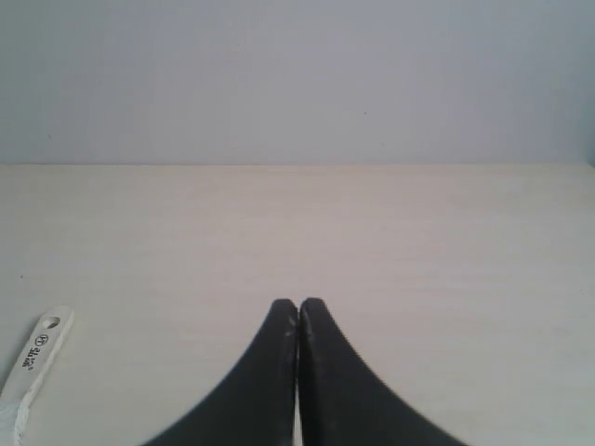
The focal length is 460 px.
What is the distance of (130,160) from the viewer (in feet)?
2.298

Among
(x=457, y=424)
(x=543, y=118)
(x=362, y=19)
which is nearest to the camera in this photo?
(x=457, y=424)

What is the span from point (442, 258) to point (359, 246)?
8.8 cm

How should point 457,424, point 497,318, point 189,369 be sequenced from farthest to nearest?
point 497,318
point 189,369
point 457,424

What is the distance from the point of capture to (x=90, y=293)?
1.417ft

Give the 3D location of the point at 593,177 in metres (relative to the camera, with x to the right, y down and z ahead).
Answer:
(0.433, -0.041, 0.674)

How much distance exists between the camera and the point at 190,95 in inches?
25.26

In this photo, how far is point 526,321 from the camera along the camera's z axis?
15.98 inches

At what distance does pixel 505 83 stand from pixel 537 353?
39.3 cm

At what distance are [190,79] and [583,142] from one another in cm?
57.7

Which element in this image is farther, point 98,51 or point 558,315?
point 98,51

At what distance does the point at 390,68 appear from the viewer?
61.5 cm

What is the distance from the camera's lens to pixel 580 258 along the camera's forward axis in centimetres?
49.2

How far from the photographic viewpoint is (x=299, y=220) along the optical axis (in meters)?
0.555

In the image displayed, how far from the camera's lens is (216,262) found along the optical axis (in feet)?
1.568

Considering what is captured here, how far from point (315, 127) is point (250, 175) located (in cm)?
11.8

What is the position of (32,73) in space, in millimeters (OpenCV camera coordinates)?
(-359, -178, 628)

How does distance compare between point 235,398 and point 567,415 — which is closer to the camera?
point 235,398

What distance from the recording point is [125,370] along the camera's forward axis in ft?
1.154

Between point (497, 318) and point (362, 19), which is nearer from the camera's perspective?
point (497, 318)

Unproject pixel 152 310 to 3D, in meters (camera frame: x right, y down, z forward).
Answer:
(-0.129, 0.095, 0.413)

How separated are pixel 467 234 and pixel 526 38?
0.899 feet

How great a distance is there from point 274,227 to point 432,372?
0.248m
